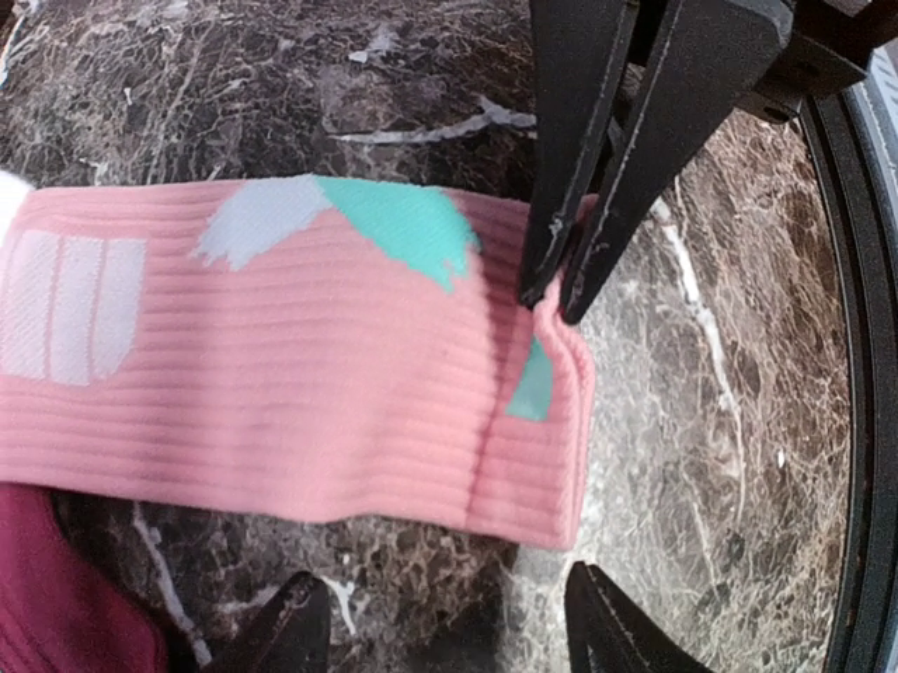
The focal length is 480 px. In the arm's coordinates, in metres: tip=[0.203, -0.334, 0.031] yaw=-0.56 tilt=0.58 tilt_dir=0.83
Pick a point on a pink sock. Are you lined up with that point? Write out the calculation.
Pink sock: at (306, 347)
Spot straight below the gripper: (438, 564)
Offset right in the image: about -0.029 m
Offset up in the image: about 0.054 m
Image right, in the arm's axes = (cos(yaw), sin(yaw)) = (cos(-0.56), sin(-0.56)) = (0.847, -0.531)
Image up, in the arm's axes = (-sin(yaw), cos(yaw)) = (0.531, 0.847)
Move = offset right * image right + offset up * image up = -0.029 * (0.847, -0.531) + 0.054 * (0.531, 0.847) = (0.004, 0.061) m
Goal = tip + move = (0.203, -0.334) + (0.004, 0.061) = (0.207, -0.273) m
Distance to move = sqrt(0.004^2 + 0.061^2) = 0.061 m
Lined up (within 0.02 m)? 0.061 >= 0.02, so no
